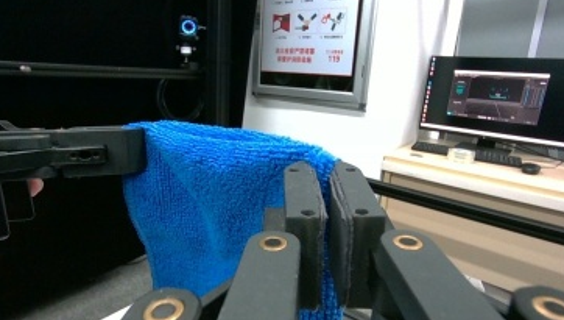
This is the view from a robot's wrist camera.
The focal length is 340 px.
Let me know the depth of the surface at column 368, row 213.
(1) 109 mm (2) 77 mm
2
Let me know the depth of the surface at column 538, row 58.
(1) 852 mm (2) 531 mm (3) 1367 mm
3
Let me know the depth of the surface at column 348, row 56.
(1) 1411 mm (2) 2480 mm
1
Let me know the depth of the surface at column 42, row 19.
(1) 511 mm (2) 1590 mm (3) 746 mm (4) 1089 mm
4
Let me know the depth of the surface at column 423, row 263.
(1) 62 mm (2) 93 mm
1
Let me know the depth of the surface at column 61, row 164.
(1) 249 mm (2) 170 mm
2
